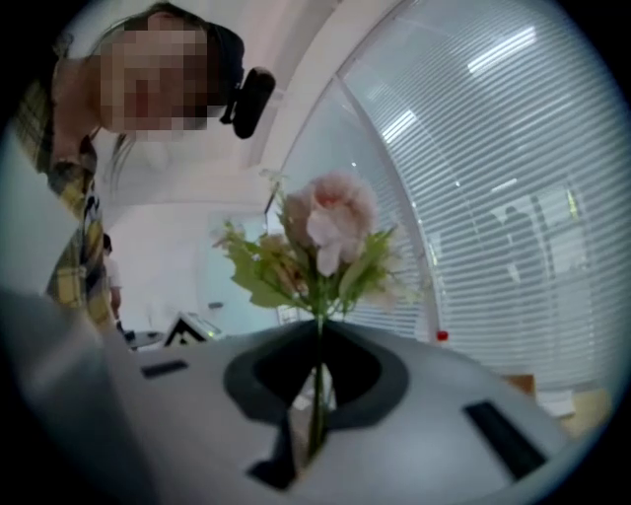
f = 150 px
The depth of the spot at pixel 260,213 is eight feet.
Between the spot at pixel 251,319 and the spot at pixel 317,169, the one that lies farther from the camera is the spot at pixel 251,319.
The distance from the camera to the spot at pixel 232,171 is eight feet.
The image puts the spot at pixel 228,184 at a depth of seven feet.
The spot at pixel 260,132 lies at roughly six feet from the camera.
The real-world distance between the spot at pixel 317,169 and the spot at pixel 398,162 is approximately two feet.
